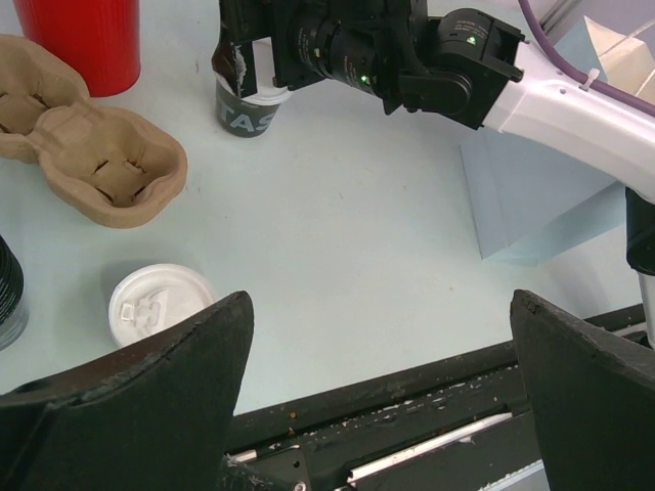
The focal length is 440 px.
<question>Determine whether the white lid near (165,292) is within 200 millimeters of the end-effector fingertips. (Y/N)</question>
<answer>N</answer>
